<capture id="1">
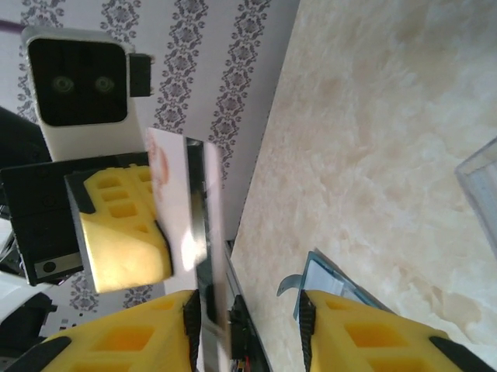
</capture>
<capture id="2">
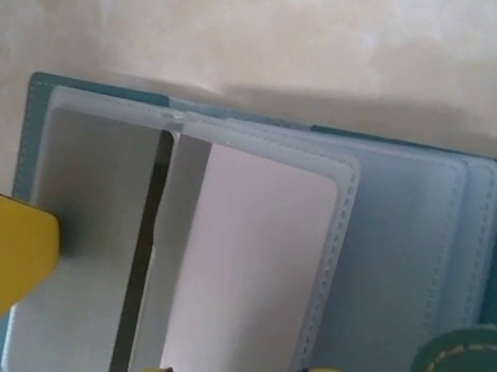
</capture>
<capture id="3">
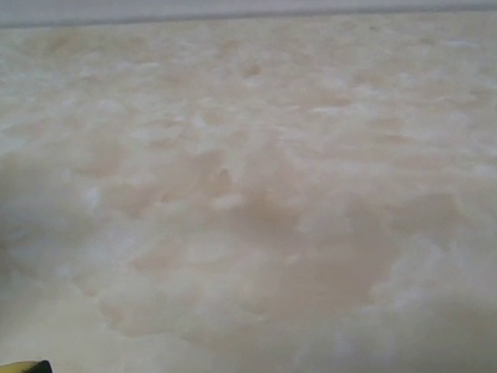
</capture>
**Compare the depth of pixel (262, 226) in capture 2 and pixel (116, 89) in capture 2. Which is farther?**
Pixel (116, 89) in capture 2 lies farther out.

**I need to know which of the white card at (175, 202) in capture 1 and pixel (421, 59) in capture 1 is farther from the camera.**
pixel (421, 59) in capture 1

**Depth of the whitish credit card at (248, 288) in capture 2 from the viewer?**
It's 108 millimetres away.

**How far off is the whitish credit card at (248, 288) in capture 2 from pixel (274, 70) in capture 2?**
Close to 53 millimetres.

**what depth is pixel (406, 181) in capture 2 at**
I'd say 99 millimetres.

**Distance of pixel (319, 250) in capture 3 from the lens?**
It's about 234 millimetres away.

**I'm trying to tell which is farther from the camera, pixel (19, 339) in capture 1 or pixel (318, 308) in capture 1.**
Pixel (19, 339) in capture 1 lies farther out.

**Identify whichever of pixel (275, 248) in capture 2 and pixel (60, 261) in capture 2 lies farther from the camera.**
Pixel (60, 261) in capture 2, it's more distant.

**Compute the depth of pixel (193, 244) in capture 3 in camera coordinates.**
Roughly 250 millimetres.

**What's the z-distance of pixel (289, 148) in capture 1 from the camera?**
Approximately 548 millimetres.

